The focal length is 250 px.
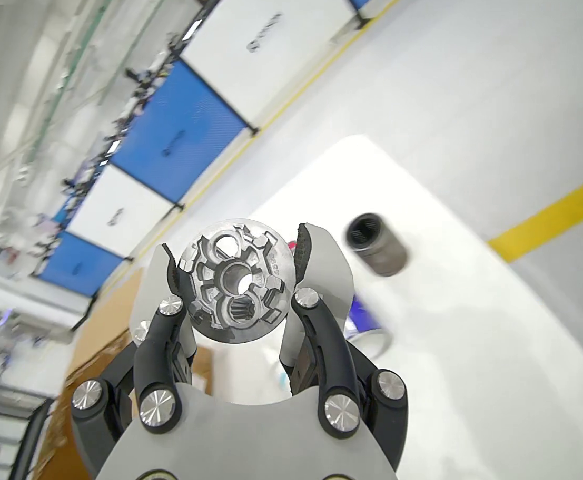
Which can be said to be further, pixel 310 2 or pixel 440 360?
pixel 310 2

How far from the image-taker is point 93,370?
43.3cm

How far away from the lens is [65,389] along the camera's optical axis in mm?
451

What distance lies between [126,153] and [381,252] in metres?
3.256

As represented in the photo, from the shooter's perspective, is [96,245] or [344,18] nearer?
[344,18]

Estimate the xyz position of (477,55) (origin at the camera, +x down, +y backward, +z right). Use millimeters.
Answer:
(-1001, -1373, 1015)

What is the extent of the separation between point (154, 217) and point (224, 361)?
3.420m

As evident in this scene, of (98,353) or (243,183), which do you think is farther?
(243,183)

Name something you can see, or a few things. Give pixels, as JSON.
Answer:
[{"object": "round metal gear-like disc", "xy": [237, 288]}]

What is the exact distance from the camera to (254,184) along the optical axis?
93.00 inches

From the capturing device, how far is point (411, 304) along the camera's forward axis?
300mm

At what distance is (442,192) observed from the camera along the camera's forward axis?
3.785 ft

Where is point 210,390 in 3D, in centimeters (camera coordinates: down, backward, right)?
(25.5, -41.8, -14.0)

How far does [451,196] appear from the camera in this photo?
1116 mm

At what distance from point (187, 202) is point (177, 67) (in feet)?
5.279

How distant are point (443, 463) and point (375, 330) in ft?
0.393

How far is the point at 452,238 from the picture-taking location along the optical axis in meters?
0.306

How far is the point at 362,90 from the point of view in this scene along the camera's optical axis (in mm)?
1929
